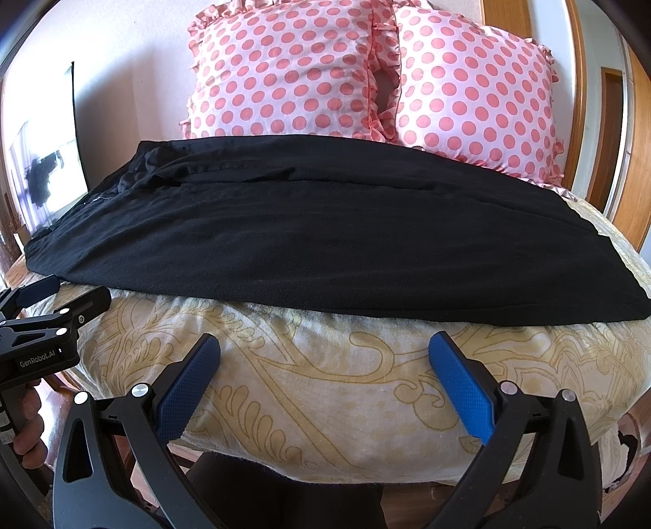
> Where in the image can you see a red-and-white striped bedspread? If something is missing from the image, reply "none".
none
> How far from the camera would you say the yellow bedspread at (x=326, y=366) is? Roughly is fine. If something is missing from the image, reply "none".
10 centimeters
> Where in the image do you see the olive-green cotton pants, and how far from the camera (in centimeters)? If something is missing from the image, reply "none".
none
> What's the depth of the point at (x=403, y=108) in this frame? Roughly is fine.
42 centimeters
